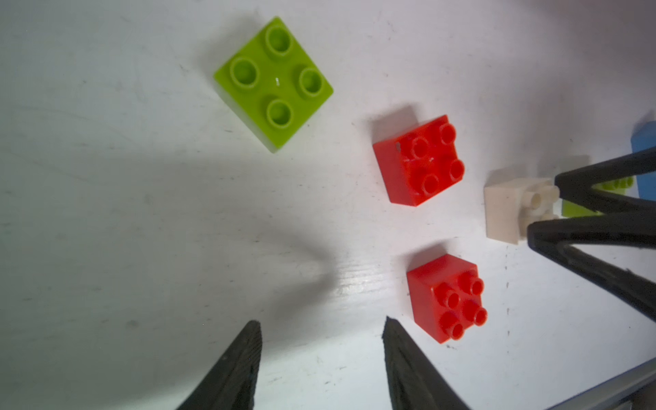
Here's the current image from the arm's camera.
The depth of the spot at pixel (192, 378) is one hundred one millimetres.
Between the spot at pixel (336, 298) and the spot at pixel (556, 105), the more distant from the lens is the spot at pixel (556, 105).
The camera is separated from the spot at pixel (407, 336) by eighty-one millimetres.
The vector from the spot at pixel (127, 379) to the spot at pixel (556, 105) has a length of two hundred eighty millimetres.
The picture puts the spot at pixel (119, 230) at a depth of eighty-eight millimetres.
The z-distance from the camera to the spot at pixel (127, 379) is ninety-three millimetres.
